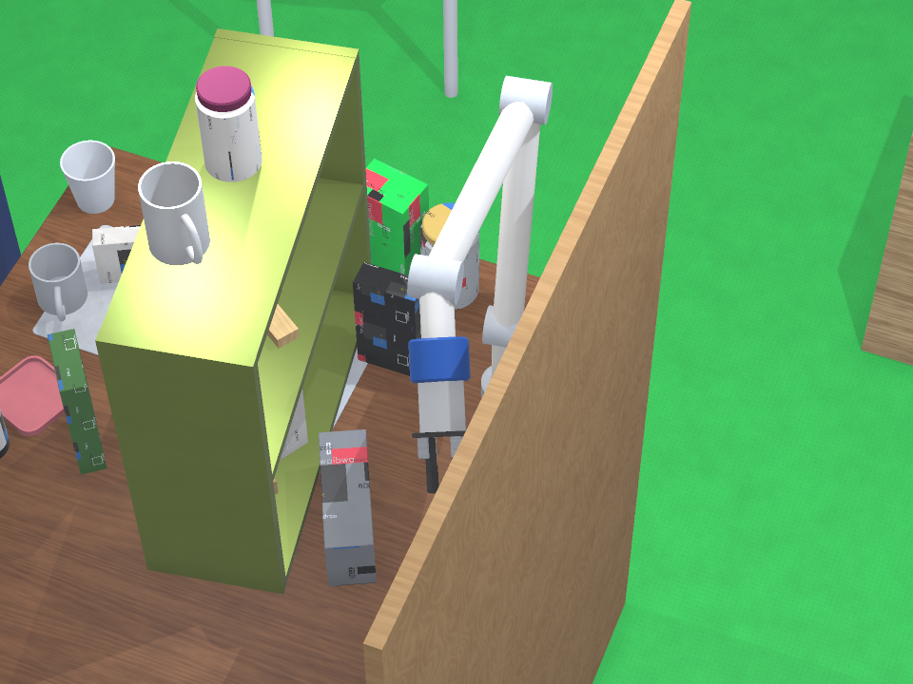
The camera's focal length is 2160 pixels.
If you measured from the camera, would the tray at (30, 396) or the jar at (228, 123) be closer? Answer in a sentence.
Pretty sure it's the jar.
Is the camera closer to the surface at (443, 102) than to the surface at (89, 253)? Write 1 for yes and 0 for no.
0
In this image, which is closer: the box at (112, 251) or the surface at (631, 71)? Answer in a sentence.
The closer one is the box at (112, 251).
